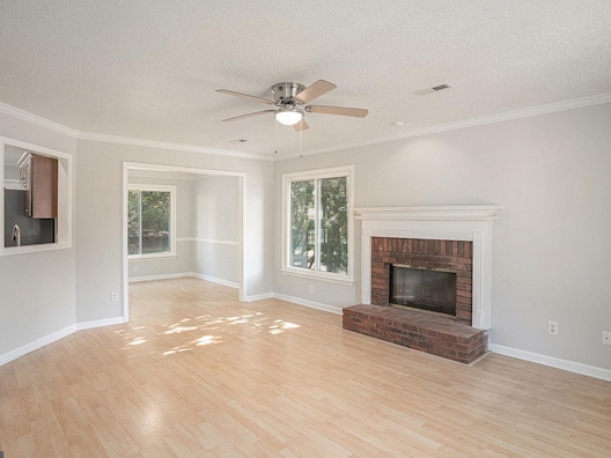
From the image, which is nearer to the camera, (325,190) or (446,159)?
(446,159)

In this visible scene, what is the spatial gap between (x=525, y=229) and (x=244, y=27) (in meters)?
3.45

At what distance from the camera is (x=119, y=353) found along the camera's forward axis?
4.06m

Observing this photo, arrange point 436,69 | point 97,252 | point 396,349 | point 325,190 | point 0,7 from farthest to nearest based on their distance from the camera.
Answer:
point 325,190
point 97,252
point 396,349
point 436,69
point 0,7

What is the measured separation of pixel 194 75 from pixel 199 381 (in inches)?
106

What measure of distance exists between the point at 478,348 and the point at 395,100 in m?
2.77

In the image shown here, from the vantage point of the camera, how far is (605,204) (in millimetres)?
3464

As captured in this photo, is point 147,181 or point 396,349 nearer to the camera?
point 396,349

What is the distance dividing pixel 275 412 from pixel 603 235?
3.40 m

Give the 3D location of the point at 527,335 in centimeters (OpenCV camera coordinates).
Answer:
(237, 115, 393)

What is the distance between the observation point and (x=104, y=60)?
2644 millimetres

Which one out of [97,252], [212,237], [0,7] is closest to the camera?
[0,7]

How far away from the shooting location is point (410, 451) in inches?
93.2

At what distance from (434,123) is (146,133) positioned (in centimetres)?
375

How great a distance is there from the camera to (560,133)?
12.1 ft

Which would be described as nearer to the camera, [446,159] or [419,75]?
[419,75]

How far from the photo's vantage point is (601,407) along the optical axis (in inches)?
116

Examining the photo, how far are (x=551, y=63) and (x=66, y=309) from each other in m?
5.79

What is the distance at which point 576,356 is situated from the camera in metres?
3.62

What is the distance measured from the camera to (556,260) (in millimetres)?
3743

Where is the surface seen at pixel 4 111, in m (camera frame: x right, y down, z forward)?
(-3.08, -1.20, 3.68)

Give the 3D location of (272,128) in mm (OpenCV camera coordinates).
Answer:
(-420, -1271, 4622)

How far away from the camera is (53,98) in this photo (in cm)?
348
